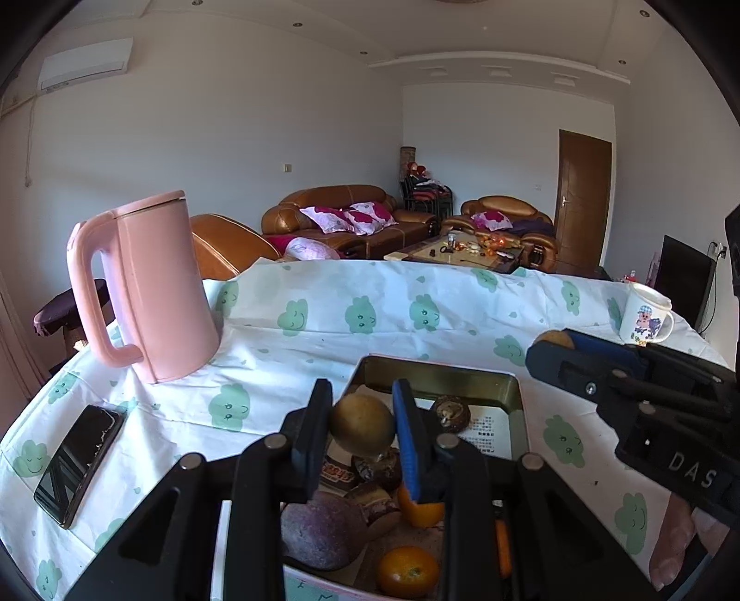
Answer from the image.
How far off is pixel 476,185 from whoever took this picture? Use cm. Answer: About 384.6 cm.
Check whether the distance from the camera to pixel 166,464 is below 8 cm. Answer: No.
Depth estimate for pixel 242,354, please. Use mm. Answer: About 322 mm.
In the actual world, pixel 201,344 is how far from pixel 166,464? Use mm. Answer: About 171 mm.
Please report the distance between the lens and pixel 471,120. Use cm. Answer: About 342.7 cm.
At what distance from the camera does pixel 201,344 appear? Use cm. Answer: About 31.7 cm.
